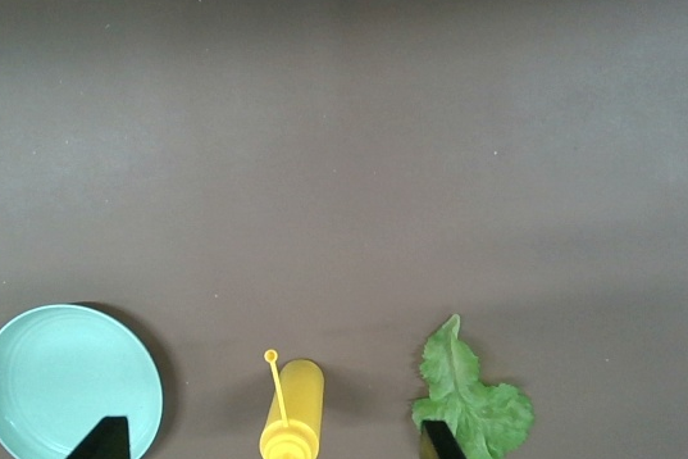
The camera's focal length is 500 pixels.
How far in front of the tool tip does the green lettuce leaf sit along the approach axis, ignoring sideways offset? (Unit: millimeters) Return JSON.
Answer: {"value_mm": 333}
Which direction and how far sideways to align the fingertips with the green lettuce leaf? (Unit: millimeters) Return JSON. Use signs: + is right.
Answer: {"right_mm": 200}
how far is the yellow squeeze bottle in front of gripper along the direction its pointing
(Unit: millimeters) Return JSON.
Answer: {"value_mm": 208}
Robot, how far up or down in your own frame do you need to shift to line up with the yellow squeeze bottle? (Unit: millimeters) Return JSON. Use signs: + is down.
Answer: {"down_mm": 112}
